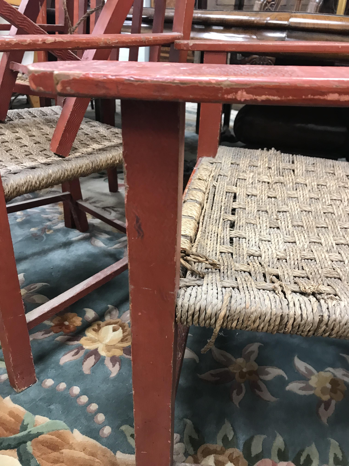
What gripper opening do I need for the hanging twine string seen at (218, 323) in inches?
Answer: Something like 0.3 inches.
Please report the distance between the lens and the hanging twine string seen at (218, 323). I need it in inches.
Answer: Close to 21.7 inches.
